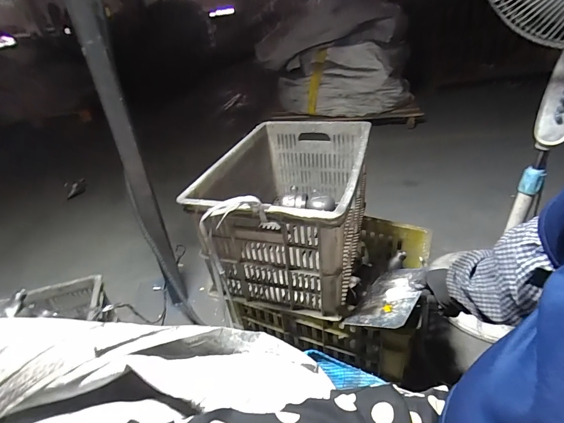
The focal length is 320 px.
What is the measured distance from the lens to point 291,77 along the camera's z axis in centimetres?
264.7

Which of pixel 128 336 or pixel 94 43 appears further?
pixel 94 43

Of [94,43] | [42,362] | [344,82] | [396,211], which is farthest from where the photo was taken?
[344,82]

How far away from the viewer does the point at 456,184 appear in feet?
5.842

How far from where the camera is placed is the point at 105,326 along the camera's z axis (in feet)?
1.474

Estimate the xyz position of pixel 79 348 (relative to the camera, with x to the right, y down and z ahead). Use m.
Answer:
(-0.263, 0.177, 0.415)

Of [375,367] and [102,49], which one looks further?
[375,367]

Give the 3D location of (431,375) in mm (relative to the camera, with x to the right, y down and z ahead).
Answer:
(425, 467, 911)

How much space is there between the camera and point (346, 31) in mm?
2398

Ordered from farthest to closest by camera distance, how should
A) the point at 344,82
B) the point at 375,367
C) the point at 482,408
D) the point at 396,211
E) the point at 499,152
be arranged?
the point at 344,82, the point at 499,152, the point at 396,211, the point at 375,367, the point at 482,408

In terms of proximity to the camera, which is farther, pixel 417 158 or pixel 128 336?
pixel 417 158

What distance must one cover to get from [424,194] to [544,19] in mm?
1247

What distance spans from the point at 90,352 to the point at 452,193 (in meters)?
1.821

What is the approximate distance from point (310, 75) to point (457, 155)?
1206 mm

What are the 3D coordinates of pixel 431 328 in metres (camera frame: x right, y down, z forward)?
(0.461, 0.360, 0.989)

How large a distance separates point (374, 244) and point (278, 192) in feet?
1.189

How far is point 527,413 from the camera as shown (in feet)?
0.559

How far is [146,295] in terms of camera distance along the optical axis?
1.191 m

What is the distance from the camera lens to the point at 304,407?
0.359 m

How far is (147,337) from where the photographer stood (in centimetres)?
43.7

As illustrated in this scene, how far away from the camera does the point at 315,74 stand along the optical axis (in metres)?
2.387

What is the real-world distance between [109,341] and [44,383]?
8.1 centimetres

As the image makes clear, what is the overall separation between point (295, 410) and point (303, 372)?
0.106 m
